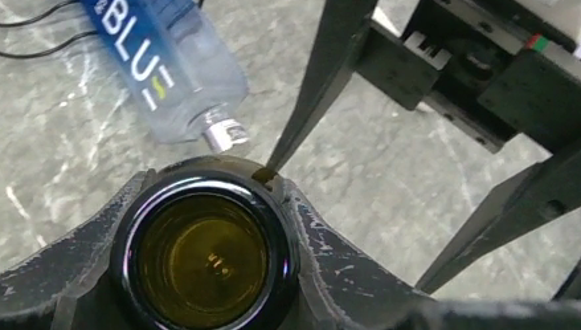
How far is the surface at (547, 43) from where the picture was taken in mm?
220 millimeters

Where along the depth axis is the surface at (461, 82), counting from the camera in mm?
282 millimeters

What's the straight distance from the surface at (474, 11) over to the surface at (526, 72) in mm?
31 millimeters

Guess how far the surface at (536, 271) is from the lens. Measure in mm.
532 millimeters

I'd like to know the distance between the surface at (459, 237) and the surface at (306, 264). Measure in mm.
201 millimeters

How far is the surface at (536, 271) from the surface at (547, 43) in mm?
362 millimeters

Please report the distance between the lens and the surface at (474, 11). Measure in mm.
230 millimeters

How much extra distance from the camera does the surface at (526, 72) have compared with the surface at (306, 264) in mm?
135 millimeters

